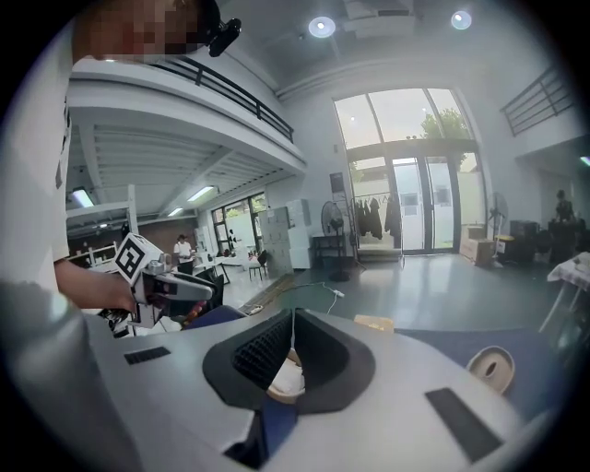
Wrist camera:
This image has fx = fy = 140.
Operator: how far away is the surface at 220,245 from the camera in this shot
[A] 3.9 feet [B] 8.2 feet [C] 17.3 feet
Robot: C
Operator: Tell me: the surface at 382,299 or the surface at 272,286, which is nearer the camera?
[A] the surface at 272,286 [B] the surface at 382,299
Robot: B
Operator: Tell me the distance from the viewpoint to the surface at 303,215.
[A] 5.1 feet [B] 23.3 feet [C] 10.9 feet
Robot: C
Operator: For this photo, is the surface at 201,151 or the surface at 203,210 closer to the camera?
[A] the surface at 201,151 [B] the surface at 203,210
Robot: A
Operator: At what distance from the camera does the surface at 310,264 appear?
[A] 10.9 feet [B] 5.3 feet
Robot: A
